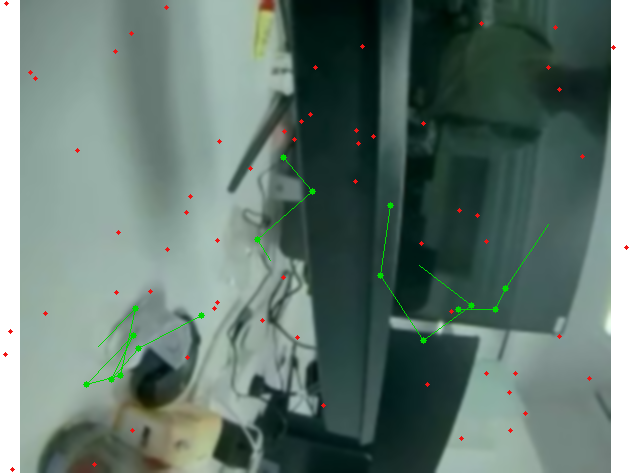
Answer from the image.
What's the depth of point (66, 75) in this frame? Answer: Looks like 14.3 centimetres.
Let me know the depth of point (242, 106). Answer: Somewhere near 35.4 centimetres.
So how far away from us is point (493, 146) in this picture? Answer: It's roughly 34.1 centimetres from the lens.
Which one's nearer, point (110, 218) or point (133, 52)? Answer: Point (133, 52), I think.
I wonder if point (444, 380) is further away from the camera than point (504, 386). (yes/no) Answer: no
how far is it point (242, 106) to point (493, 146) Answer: Best guess: 31.8 centimetres.
